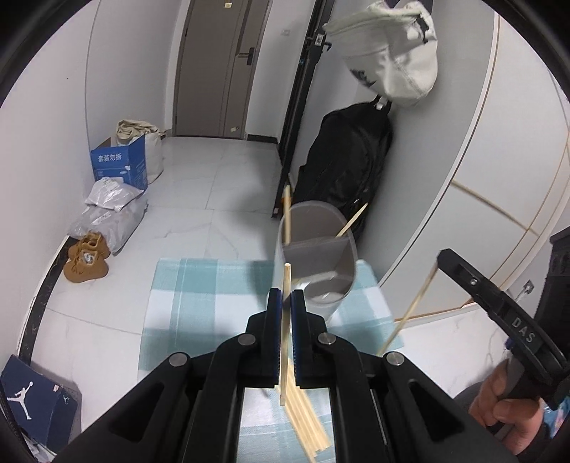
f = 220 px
Question: How far into the scene is point (166,117), counting from the camera in m?
Answer: 1.833

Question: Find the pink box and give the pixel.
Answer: Not in the image.

Question: Can you see the blue-and-white checked cloth? Answer yes or no.
Answer: Yes.

Question: The grey divided holder is less than 0.4m from camera, true? Answer yes or no.
Answer: Yes.

